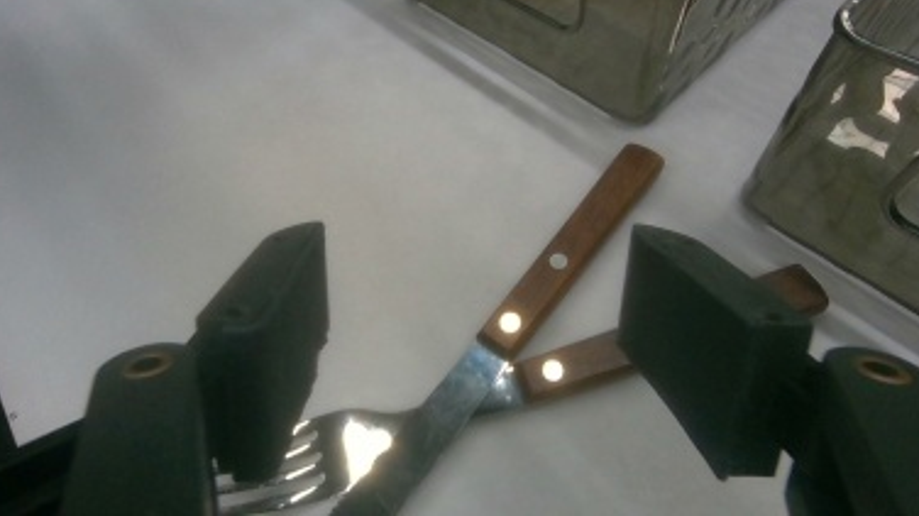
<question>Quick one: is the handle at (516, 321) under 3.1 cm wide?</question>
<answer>Yes</answer>
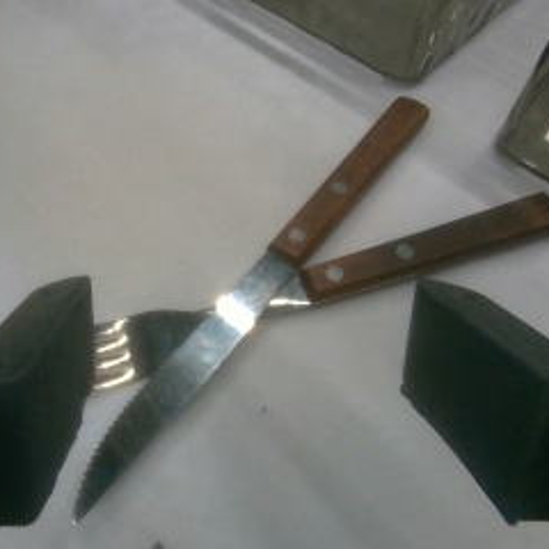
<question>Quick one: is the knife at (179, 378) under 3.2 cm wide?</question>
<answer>Yes</answer>
